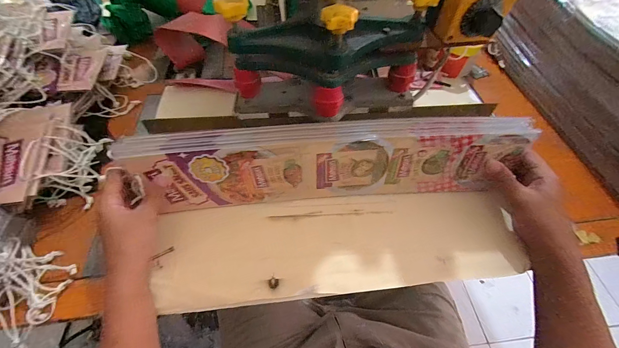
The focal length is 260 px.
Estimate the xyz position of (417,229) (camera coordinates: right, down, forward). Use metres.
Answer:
(0.171, 0.088, 0.411)

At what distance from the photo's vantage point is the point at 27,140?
0.389 m

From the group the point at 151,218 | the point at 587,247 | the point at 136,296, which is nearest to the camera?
the point at 136,296

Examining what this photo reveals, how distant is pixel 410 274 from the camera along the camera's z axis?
376 mm

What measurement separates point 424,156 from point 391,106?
0.292 feet

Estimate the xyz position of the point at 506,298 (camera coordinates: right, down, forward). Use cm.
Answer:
(73.8, 46.9, 97.6)

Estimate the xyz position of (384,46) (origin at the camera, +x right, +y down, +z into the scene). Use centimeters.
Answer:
(10.0, -16.9, 34.6)

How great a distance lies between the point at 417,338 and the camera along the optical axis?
1.461 feet

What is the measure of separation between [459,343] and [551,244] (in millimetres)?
242

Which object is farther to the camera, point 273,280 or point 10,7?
point 10,7

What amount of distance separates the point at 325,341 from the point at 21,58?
0.766m

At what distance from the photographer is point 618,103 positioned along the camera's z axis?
0.419 m

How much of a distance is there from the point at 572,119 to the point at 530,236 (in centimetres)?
30.6

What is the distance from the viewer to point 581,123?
0.490 m

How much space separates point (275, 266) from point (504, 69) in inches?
28.37

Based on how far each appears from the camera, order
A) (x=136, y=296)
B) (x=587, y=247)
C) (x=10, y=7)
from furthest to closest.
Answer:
1. (x=10, y=7)
2. (x=587, y=247)
3. (x=136, y=296)

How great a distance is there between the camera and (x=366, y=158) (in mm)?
377

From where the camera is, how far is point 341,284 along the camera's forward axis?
1.202ft

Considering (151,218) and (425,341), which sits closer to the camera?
(151,218)

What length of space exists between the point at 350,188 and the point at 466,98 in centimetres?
38.3

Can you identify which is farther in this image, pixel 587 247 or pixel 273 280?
pixel 587 247

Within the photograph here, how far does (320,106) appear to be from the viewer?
350 millimetres

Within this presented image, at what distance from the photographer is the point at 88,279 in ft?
1.234
